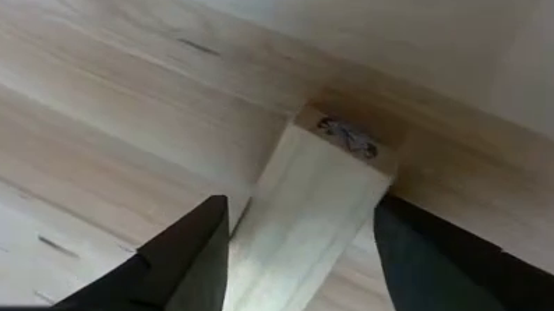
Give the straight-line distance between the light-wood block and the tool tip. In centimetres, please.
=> 1 cm.
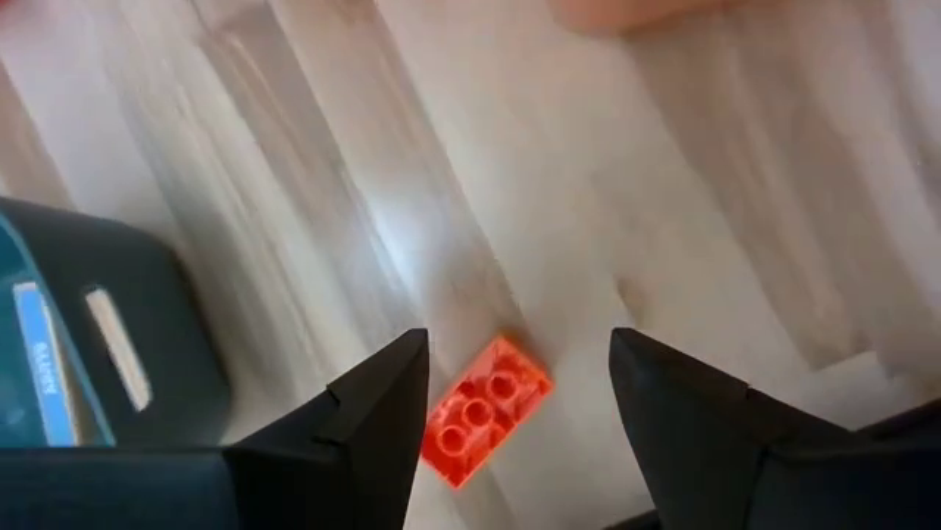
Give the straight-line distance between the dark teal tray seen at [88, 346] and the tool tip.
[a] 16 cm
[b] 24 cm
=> [a]
